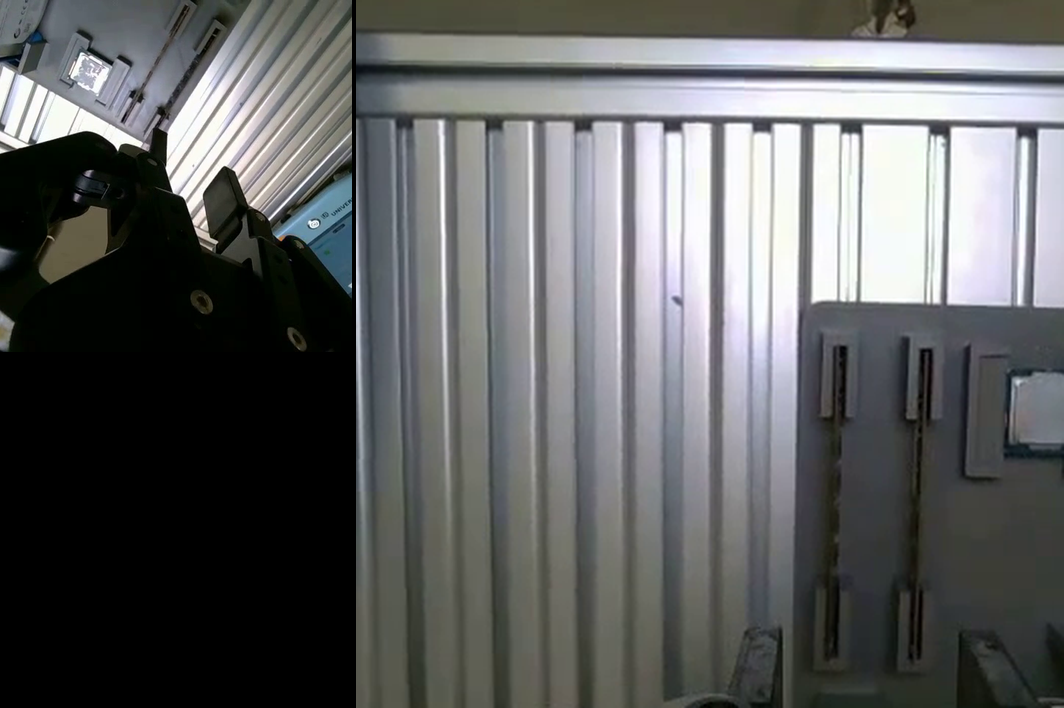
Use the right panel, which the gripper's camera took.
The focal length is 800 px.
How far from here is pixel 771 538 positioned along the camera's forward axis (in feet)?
1.18

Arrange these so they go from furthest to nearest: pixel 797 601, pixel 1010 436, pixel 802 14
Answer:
pixel 802 14, pixel 797 601, pixel 1010 436

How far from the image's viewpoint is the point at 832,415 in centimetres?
33.9

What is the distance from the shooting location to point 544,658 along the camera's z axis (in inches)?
14.70

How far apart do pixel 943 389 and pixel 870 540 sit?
7.5 cm

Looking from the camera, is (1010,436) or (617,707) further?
(617,707)

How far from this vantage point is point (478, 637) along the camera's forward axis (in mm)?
376

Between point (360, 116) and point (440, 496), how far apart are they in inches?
6.84

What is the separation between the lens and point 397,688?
0.38m

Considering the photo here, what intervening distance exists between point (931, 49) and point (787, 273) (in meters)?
0.12

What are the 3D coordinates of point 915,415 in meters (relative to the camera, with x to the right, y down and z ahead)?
(0.086, 0.026, 0.326)

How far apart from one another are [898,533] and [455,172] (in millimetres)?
256

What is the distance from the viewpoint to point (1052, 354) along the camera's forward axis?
13.27 inches

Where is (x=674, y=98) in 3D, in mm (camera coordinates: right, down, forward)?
(-15, -113, 366)

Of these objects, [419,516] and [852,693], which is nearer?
[852,693]

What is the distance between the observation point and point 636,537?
1.208ft

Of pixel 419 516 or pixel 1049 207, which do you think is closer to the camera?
pixel 1049 207

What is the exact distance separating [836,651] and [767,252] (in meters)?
0.18

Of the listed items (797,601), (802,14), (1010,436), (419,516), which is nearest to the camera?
(1010,436)

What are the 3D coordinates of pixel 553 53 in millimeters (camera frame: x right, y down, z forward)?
(-67, -131, 370)

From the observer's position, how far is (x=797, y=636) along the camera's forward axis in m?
0.36

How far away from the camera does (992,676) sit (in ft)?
0.39

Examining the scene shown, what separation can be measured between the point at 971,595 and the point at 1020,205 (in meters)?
0.18
